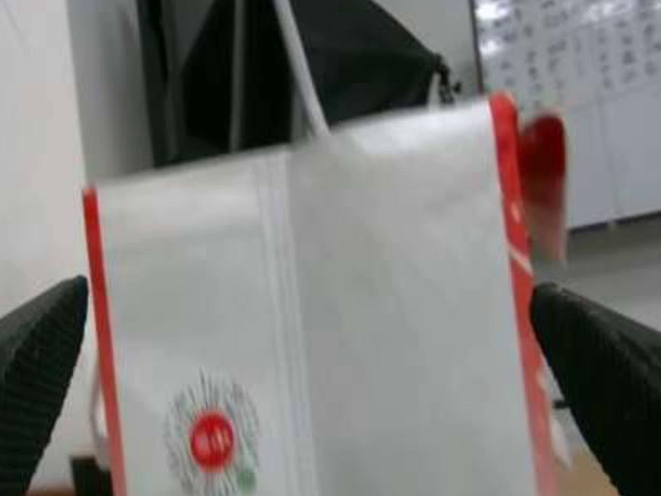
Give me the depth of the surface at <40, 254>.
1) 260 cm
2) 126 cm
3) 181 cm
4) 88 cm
4)
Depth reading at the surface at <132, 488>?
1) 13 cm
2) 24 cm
2)
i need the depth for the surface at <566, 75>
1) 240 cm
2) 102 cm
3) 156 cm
1)
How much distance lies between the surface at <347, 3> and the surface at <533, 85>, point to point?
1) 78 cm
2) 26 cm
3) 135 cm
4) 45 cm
3)
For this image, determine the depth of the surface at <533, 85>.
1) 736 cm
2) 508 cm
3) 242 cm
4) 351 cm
3)
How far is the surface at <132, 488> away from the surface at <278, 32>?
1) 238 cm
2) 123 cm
2)
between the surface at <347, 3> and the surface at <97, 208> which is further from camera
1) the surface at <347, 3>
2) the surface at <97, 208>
1)
